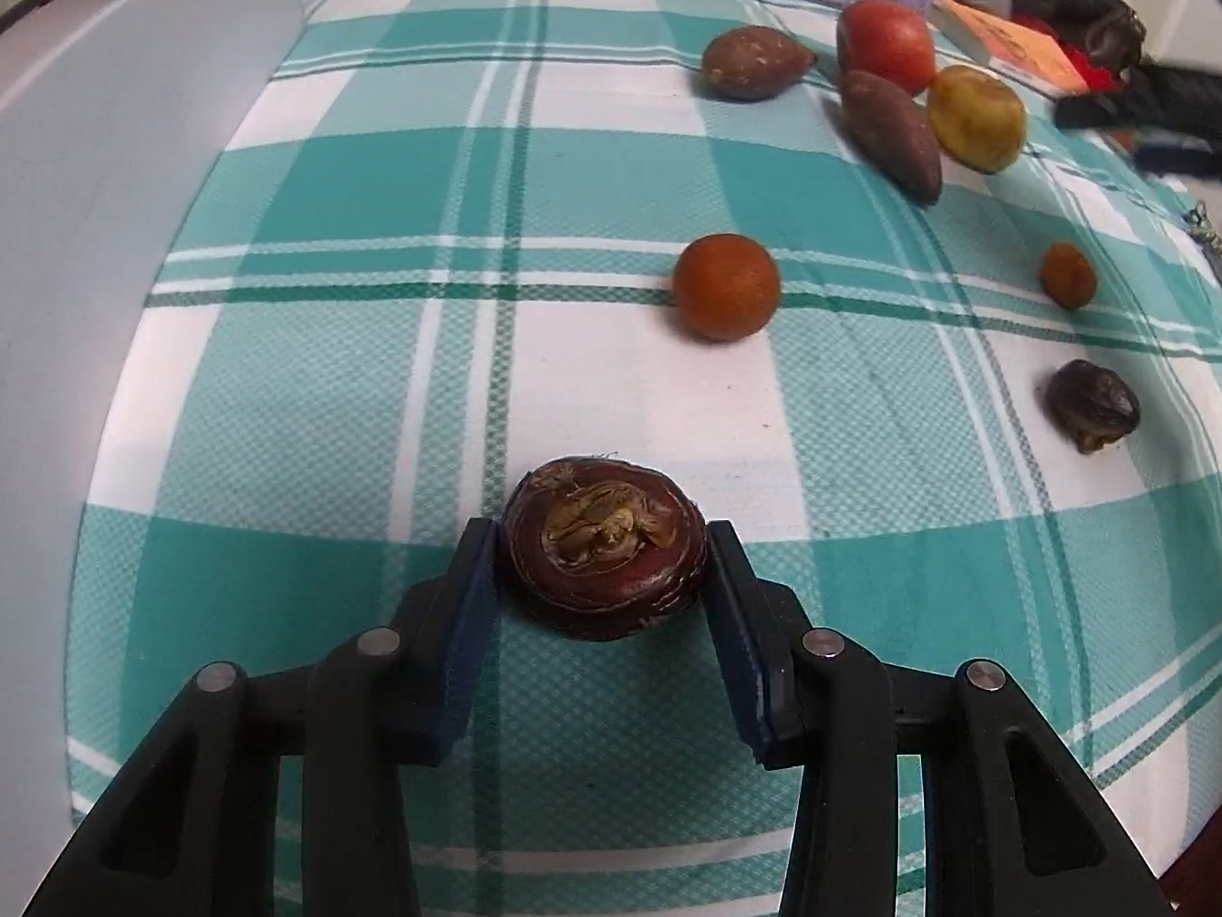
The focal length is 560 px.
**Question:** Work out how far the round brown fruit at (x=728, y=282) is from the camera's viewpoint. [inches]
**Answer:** about 5.9 inches

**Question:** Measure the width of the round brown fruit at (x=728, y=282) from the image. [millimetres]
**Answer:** about 31 millimetres

